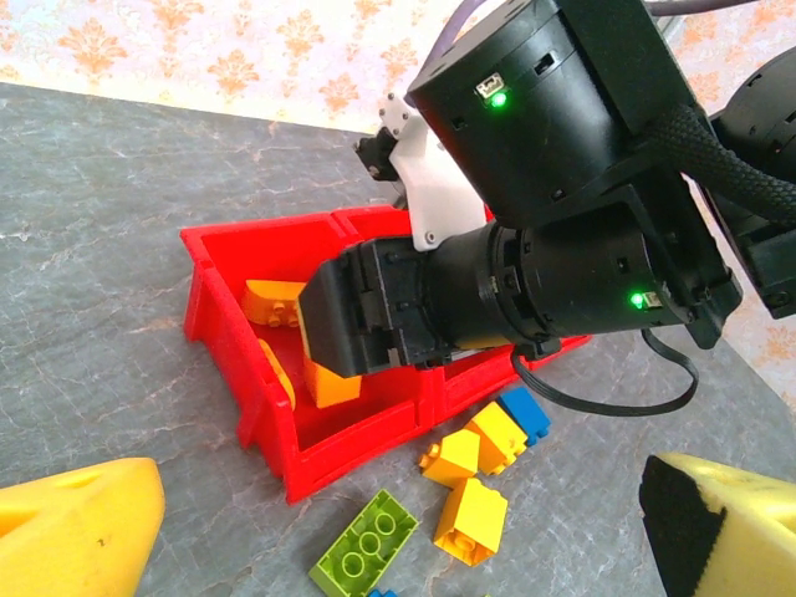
[request] Scanning the photo from left to right, which object comes up first: the blue lego at (518, 403) or the green brick at (355, 562)?
[reply] The green brick
[request] Would the blue lego at (518, 403) survive a crop that discards everything to the left of the gripper?
[reply] Yes
[request] To swap the green brick at (355, 562) and the orange-yellow brick at (504, 440), which way should someone at the camera slide the orange-yellow brick at (504, 440), right or left?
[reply] Left
[request] If you slide a sheet of paper down over the printed photo from its top edge, which of the green brick at (355, 562) or the blue lego at (518, 403) gets hidden first?
[reply] The blue lego
